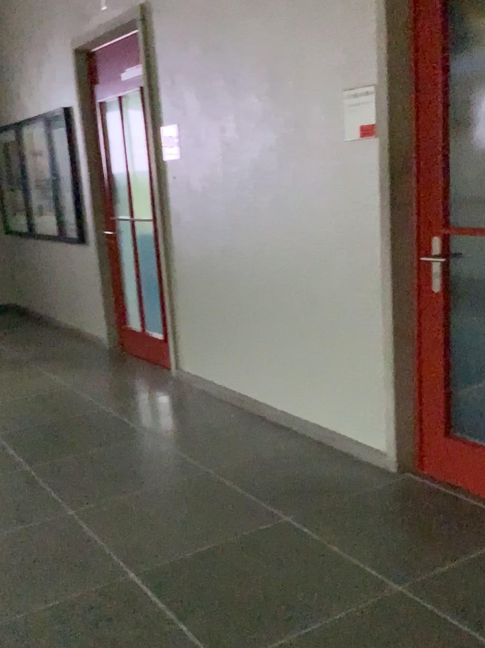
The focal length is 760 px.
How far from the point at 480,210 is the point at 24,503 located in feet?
9.15

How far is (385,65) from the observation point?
314cm

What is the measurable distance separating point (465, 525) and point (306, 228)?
1.66 m

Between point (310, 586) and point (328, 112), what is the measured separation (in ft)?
6.95

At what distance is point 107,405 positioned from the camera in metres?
4.83

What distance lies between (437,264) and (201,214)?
1968 millimetres

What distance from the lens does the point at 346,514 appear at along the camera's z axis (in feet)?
10.2

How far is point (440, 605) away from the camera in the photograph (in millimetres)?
2407

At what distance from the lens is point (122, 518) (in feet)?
10.6

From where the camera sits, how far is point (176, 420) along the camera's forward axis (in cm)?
447

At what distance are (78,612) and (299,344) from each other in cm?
195

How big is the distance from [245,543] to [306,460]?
89 centimetres

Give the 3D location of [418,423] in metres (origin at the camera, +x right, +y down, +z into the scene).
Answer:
(0.77, 0.44, 3.34)

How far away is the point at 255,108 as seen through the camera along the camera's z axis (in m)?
4.08

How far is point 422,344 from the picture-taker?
325cm

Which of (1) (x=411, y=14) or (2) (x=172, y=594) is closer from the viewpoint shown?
(2) (x=172, y=594)

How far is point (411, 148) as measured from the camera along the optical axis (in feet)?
10.3

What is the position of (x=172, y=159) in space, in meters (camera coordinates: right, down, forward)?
(-0.45, -1.07, 5.02)

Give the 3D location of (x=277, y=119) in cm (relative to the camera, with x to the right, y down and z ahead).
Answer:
(18, -104, 392)
